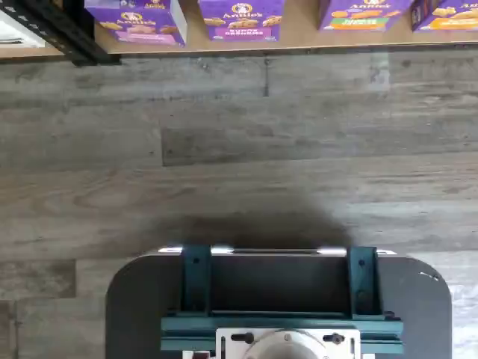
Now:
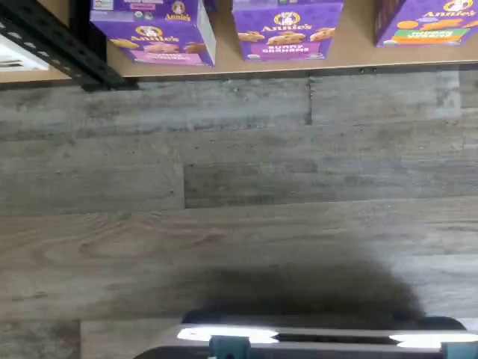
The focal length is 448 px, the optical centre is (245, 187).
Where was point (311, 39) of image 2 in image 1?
[264, 24]
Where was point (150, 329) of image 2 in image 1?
hidden
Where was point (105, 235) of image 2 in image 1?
[95, 188]
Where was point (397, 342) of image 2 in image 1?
[320, 253]
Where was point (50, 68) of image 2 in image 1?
[46, 45]
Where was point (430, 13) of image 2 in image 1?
[355, 5]
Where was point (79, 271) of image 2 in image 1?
[73, 219]
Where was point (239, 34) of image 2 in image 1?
[205, 19]
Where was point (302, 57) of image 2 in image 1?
[259, 39]
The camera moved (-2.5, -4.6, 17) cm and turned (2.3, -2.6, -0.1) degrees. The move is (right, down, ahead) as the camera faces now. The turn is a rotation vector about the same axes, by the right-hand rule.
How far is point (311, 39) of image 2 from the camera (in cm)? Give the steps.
Same point in image 1: (264, 24)
Lens distortion: small
With the camera's turn undone = (264, 24) rotated by (-2.3, 2.6, 0.1) degrees = (284, 44)
Shift in x = 284 - 311 = -27 px
Pixels from centre = 284 - 245 = 39 px
Depth = (focal length · move right - pixels from centre · move ahead) / shift = (448 · (-2.5) - 39 · 17) / (-27) = (-1120 - 663) / (-27) = -1783 / (-27) = 66.0 cm
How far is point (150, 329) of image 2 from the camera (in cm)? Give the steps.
Same point in image 1: hidden, so can't triangulate
Depth by eye ≈ 82.2 cm
